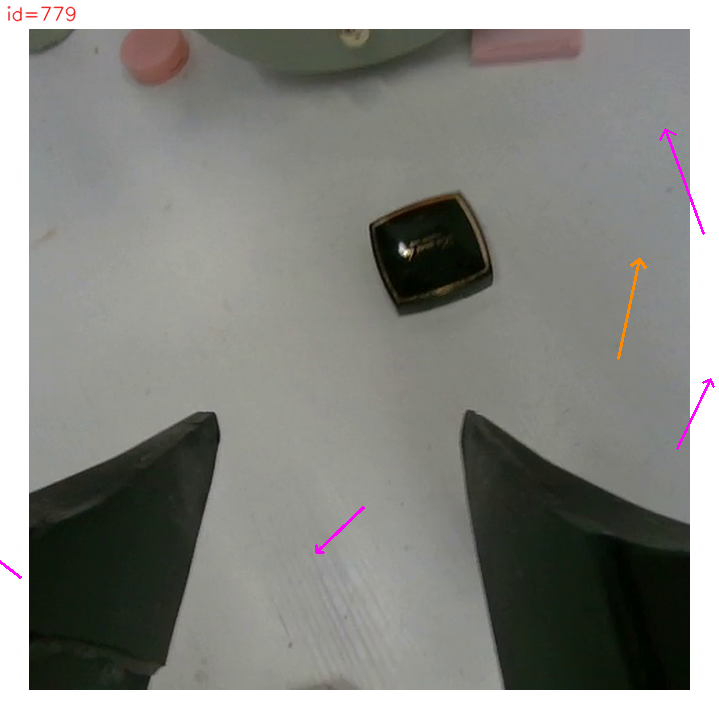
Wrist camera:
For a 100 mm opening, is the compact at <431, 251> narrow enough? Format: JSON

{"value": true}

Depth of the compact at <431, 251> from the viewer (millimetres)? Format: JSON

{"value_mm": 327}

